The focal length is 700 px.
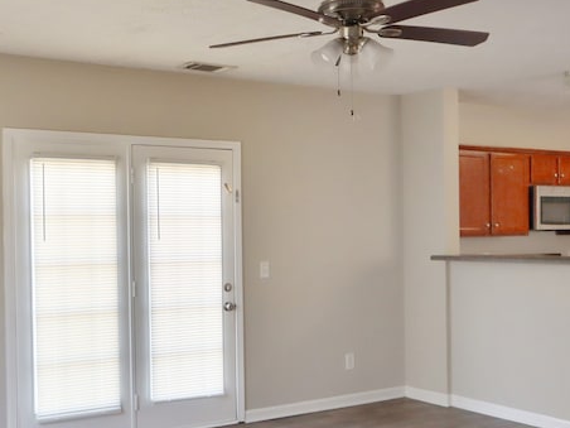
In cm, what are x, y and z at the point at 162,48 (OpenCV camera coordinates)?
(-74, -99, 420)

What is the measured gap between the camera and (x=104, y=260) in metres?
4.50

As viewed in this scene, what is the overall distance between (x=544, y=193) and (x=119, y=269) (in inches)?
160

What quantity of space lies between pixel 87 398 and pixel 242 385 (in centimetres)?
114

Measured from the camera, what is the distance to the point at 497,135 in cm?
661

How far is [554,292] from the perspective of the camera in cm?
484

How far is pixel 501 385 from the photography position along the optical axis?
516 centimetres

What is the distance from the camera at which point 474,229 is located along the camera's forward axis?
6.14 meters

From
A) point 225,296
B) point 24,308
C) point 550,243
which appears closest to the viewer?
point 24,308

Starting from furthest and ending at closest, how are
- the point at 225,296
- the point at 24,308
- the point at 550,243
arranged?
the point at 550,243
the point at 225,296
the point at 24,308

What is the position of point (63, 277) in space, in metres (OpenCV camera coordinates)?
(-1.40, 0.40, 4.35)

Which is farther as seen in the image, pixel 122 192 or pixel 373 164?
pixel 373 164

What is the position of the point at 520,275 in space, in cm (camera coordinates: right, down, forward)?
(168, 45, 506)

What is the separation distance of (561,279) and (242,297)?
7.22 feet

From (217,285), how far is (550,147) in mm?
3874

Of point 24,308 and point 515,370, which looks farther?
point 515,370

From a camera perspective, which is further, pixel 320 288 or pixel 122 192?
pixel 320 288

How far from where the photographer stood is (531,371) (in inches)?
195

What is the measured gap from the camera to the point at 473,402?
17.5 ft

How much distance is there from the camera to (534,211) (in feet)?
21.4

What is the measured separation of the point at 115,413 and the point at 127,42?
235 centimetres

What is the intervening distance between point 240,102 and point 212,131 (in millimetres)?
326

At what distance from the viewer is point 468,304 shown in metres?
5.42
